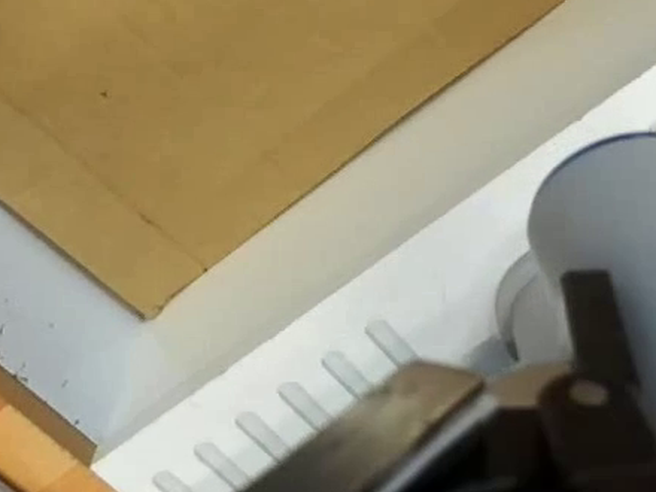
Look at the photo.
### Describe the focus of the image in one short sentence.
The image is soft overall, and the dark gripper parts near the bottom are blurry.

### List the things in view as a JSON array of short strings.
["brown cardboard-like sheet", "white surface with a row of slots", "white rounded object", "dark gripper parts", "orange-brown surface"]

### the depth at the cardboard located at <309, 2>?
Approx. 408 millimeters.

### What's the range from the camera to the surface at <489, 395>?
Approx. 123 millimeters.

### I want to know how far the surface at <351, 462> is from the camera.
Approx. 113 millimeters.

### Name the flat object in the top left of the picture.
a brown cardboard-like sheet

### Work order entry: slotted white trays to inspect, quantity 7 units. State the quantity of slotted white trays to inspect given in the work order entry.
The work order lists 7 units to inspect.

